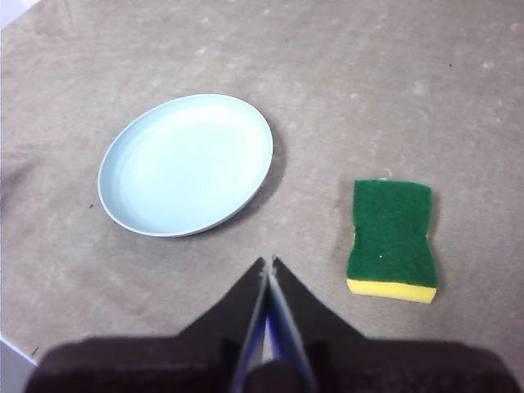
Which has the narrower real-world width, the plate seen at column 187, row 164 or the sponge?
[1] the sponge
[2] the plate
1
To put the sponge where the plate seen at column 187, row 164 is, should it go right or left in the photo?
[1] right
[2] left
2
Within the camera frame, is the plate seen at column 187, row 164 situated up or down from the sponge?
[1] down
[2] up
2
